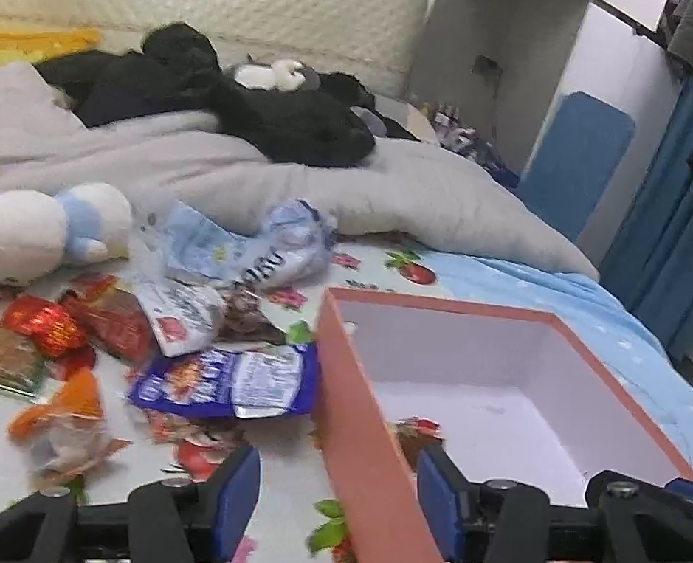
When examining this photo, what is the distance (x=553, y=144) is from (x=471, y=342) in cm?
158.3

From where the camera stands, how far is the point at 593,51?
1.872 metres

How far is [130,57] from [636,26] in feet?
6.182

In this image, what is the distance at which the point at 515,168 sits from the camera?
2.149m

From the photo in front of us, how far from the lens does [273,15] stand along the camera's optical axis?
187.5 centimetres

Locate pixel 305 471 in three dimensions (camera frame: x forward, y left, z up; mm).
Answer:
(486, 37, -173)

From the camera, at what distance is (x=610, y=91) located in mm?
2001

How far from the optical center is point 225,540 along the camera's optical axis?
9.8cm

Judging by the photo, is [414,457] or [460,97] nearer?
[414,457]

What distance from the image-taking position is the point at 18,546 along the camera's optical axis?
76mm

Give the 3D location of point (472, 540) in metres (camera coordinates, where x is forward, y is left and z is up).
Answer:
(0.099, -0.025, -0.051)

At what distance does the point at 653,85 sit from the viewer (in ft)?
6.710

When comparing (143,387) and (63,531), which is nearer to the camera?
(63,531)

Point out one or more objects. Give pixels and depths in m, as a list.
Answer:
- deep pink box (577, 351): 0.611 m
- grey duvet (192, 161): 0.839 m
- blue packet (231, 383): 0.509 m
- white-and-blue plush toy (31, 229): 0.544 m

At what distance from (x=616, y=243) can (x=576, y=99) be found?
2.977 ft

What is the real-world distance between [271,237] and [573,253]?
2.319 feet

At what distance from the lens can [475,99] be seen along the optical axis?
2301mm

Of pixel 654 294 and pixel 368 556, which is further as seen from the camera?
pixel 654 294
